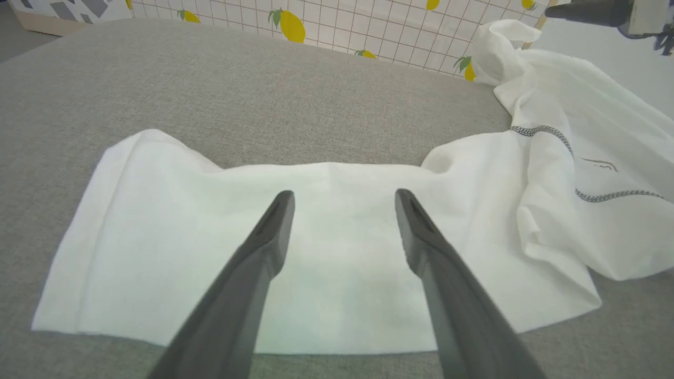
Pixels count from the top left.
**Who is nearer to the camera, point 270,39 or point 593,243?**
Closer: point 593,243

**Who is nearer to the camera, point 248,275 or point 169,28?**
Closer: point 248,275

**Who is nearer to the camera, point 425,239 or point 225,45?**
Closer: point 425,239

